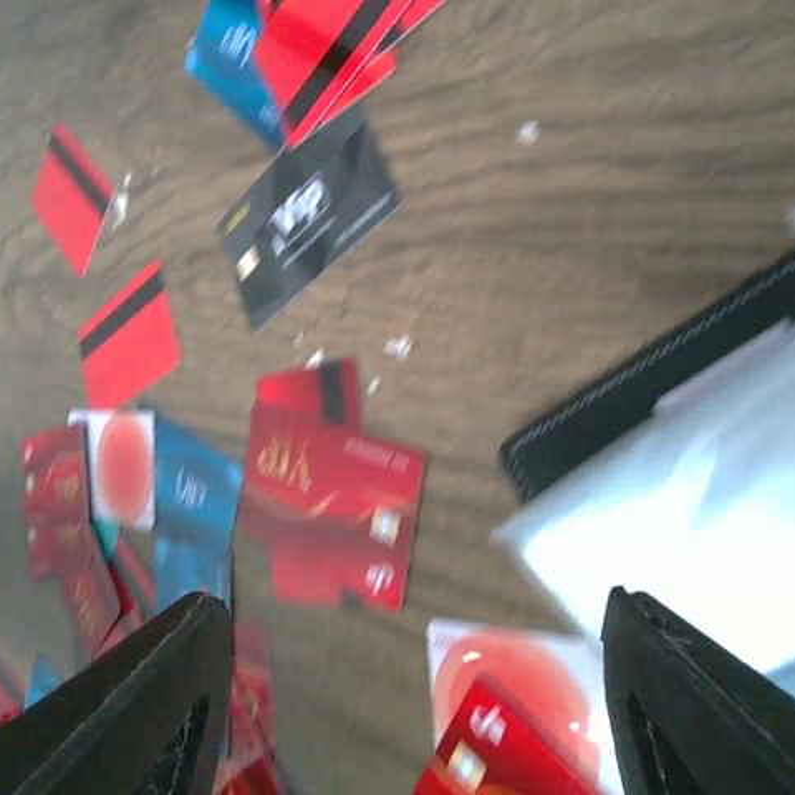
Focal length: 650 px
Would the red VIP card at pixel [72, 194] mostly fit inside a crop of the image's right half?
no
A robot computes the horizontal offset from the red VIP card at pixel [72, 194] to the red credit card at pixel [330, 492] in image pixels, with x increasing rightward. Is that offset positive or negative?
positive
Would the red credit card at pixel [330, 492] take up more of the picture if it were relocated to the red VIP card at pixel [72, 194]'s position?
no
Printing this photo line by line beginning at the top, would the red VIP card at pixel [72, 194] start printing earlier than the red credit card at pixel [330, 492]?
yes
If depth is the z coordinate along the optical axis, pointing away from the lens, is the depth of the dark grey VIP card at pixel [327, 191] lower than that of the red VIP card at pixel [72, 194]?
yes
